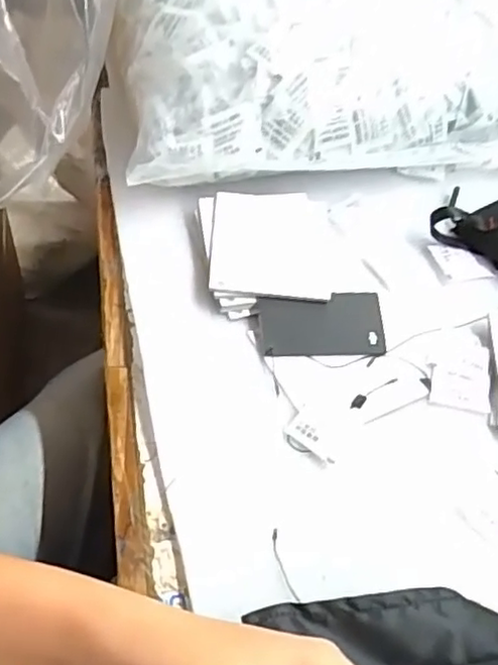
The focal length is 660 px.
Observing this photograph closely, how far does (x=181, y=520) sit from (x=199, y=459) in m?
0.044

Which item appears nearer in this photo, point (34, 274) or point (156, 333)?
point (156, 333)

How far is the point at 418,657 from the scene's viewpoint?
353mm

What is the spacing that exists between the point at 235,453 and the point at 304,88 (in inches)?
12.38

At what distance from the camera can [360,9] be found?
2.037ft

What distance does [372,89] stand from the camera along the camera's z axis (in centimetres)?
58.5

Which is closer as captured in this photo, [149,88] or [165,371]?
[165,371]

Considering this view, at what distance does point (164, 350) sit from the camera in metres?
0.489

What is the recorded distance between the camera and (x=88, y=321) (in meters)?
1.426

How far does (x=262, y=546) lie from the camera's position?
0.412 m

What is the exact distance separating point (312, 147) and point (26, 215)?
0.824 m

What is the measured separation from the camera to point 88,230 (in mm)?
1261

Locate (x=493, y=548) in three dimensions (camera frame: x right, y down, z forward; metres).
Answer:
(0.150, 0.136, 0.435)

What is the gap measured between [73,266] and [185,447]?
37.79 inches

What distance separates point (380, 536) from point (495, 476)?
0.093m

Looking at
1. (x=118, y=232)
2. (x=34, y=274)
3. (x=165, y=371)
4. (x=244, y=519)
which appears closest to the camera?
(x=244, y=519)

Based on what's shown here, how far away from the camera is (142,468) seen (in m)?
0.432

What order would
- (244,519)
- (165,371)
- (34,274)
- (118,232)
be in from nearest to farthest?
(244,519)
(165,371)
(118,232)
(34,274)

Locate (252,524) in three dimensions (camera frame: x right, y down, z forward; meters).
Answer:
(0.001, 0.121, 0.416)

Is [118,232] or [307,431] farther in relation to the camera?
[118,232]

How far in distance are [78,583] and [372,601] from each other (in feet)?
0.546

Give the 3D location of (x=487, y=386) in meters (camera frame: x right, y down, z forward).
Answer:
(0.167, 0.041, 0.504)

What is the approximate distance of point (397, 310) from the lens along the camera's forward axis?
543mm
